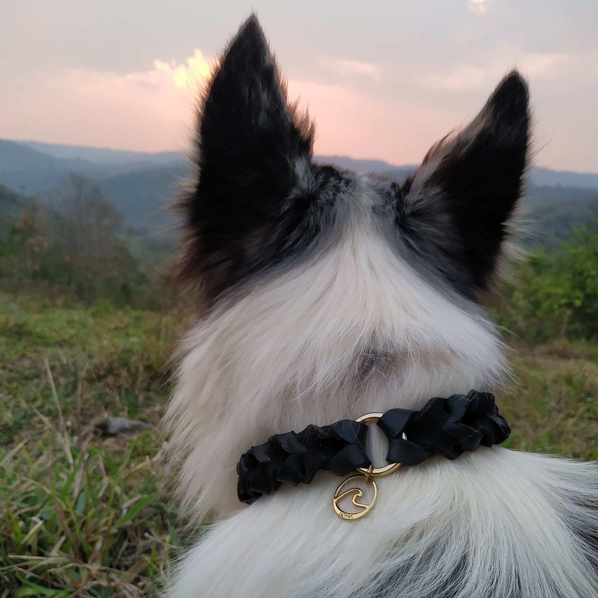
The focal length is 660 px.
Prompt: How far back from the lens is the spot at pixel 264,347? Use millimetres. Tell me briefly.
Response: Its depth is about 348 millimeters.

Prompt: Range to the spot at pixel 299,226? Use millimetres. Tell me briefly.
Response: The camera is 374 millimeters from the spot at pixel 299,226.

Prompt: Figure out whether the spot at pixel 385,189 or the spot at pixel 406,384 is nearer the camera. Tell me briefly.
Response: Should be the spot at pixel 406,384.

